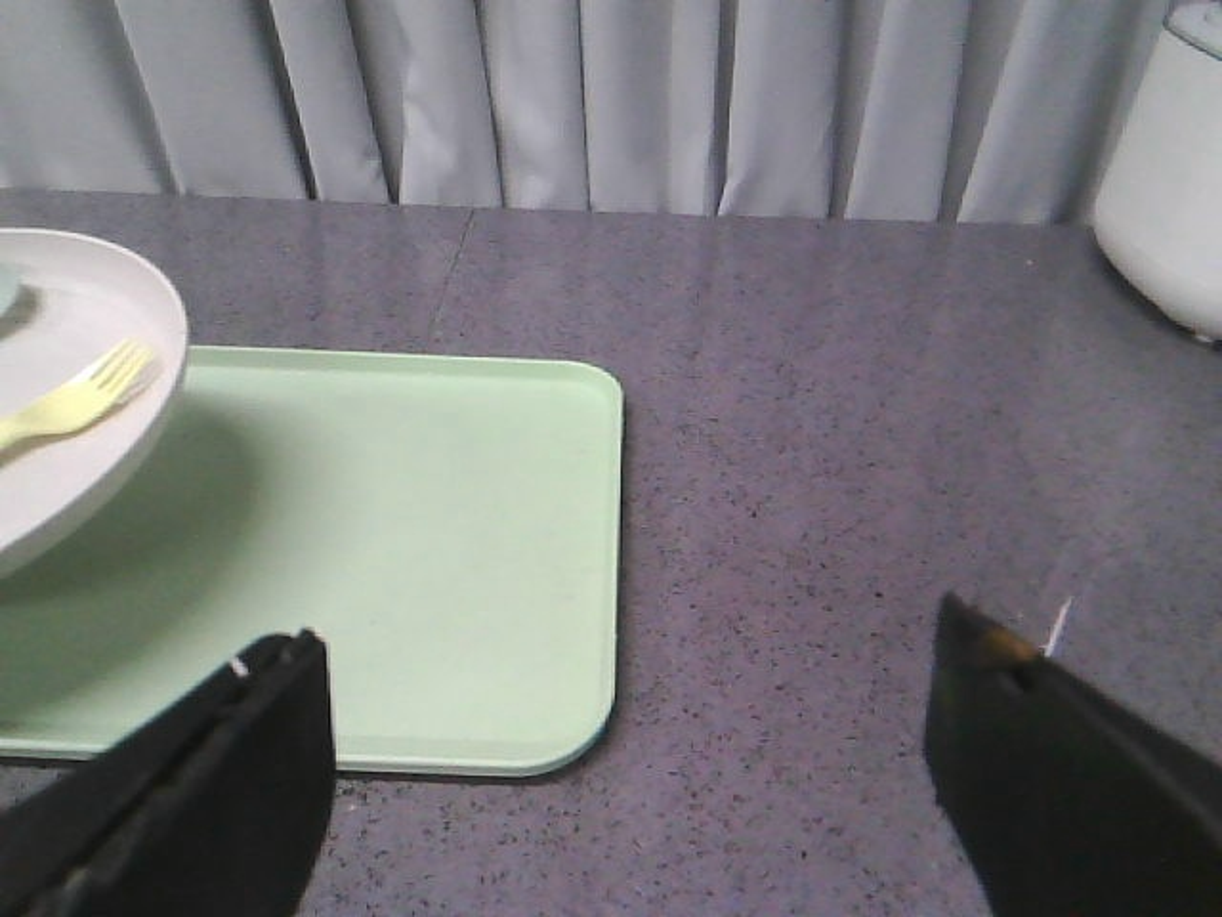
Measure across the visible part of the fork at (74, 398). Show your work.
True span ~ 2.2 cm
Endpoints: (64, 382), (90, 423)
Span in pixels = sqrt((90 - 64)**2 + (423 - 382)**2) = 49 px
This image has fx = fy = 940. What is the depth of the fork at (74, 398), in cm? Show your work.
Distance = focal length * true span / span in pixels = 940 * 2.2 / 49 = 42.2 cm
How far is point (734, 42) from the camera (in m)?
0.655
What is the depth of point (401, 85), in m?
0.695
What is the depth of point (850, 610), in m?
0.400
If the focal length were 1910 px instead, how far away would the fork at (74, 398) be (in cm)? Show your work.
Distance = focal length * true span / span in pixels = 1910 * 2.2 / 49 = 85.8 cm
